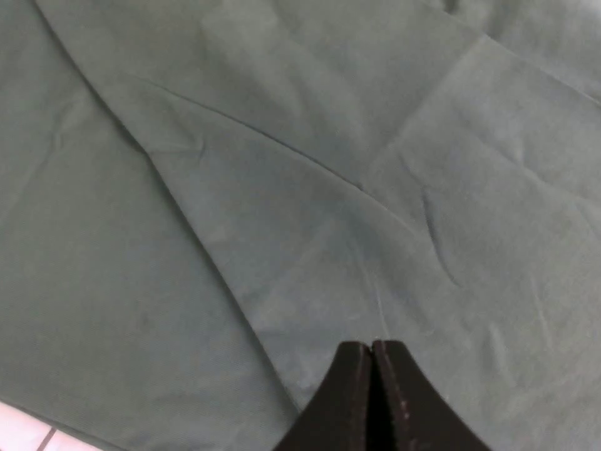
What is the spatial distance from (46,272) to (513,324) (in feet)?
0.710

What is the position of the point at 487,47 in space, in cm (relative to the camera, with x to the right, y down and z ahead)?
(9.3, -8.9, 27.8)

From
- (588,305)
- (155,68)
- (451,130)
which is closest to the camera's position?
(588,305)

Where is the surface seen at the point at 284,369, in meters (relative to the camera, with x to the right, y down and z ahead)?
(-0.007, 0.061, 0.243)

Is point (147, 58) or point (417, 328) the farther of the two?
point (147, 58)

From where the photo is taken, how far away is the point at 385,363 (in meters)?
0.101

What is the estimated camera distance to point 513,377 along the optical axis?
0.224m

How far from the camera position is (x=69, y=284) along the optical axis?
0.279 metres

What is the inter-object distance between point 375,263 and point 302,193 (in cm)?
4.9

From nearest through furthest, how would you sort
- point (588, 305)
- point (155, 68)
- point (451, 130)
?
point (588, 305) → point (451, 130) → point (155, 68)

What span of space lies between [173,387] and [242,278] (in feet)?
0.181

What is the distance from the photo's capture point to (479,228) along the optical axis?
24.8 centimetres

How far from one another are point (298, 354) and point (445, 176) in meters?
0.105

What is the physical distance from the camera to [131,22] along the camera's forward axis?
0.326 m

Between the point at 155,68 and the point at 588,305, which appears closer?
the point at 588,305

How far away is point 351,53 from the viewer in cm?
29.1

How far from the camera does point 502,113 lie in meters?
0.265

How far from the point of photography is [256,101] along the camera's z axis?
292 millimetres

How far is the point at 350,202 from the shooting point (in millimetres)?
264

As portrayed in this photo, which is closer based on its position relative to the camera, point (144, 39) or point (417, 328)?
point (417, 328)

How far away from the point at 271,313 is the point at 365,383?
161 mm

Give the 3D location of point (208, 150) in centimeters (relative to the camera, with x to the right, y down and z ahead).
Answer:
(-4.5, -3.7, 28.8)
